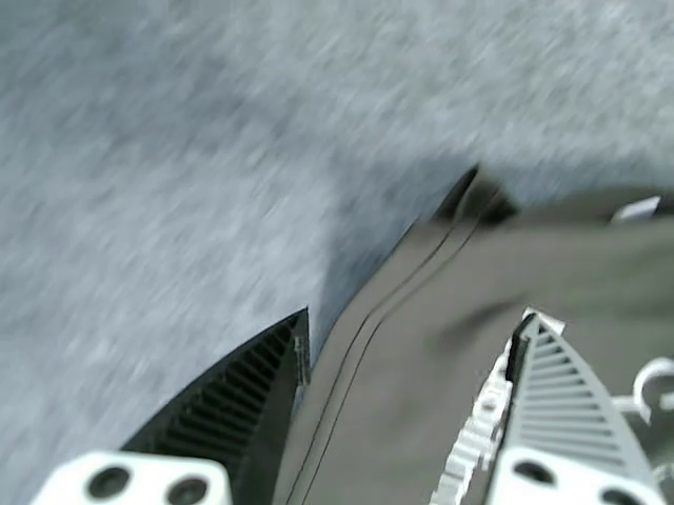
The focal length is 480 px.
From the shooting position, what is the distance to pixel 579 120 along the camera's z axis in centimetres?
17.4

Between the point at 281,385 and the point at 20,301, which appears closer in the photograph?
the point at 281,385

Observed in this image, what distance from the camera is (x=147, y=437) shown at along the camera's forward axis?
0.269 ft

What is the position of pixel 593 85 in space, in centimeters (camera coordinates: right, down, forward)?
(9.4, -5.8, 17.2)

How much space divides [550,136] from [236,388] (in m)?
0.142

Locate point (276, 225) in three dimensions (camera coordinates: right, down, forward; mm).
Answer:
(-19, -8, 174)

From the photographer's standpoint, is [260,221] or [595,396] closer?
[595,396]

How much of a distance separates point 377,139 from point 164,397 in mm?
124

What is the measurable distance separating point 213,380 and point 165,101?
0.107 m

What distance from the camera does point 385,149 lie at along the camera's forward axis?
0.564 feet

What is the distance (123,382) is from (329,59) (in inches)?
5.45

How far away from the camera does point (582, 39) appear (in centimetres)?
16.9

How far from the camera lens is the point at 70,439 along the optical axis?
0.180m

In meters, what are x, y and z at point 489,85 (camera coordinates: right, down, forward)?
(0.056, -0.058, 0.170)

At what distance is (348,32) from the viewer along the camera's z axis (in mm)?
164

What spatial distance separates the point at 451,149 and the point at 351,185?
38 millimetres

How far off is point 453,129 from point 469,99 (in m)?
0.012

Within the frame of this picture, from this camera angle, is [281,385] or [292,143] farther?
[292,143]

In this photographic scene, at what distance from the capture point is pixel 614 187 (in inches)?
6.97

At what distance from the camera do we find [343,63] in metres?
0.165

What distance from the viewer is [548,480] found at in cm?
7.3
